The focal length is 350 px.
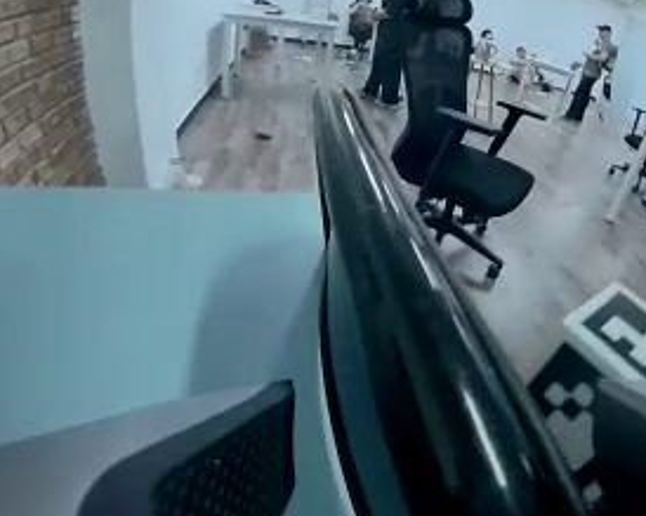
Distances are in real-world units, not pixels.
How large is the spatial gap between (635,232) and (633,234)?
7.6 cm

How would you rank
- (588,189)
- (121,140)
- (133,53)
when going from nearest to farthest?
(133,53), (121,140), (588,189)

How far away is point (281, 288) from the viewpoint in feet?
1.311

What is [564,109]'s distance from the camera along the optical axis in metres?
4.393

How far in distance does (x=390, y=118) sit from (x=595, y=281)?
2495 mm

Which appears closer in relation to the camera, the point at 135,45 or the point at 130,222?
the point at 130,222

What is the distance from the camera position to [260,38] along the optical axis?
5317mm

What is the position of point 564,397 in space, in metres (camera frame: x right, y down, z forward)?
(0.102, 0.067, 0.131)

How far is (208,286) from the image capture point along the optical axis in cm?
39.4

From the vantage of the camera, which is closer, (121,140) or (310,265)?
(310,265)

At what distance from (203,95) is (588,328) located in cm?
346.1

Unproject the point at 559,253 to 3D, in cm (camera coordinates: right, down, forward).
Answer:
(133.6, 0.1, 173.9)

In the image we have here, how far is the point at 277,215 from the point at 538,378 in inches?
15.80

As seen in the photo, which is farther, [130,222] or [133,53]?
[133,53]

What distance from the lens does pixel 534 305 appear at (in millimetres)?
1437

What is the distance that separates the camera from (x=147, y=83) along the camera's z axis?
4.427ft

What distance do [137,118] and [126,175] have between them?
25.5cm

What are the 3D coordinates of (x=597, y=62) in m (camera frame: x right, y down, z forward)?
(3.869, -2.917, 3.679)

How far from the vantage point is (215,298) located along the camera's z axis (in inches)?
15.13

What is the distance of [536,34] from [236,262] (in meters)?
6.663

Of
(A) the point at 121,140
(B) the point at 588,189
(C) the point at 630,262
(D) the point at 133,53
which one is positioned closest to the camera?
(D) the point at 133,53

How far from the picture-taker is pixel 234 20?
283.1 cm

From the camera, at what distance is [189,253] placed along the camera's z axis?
43.0 cm
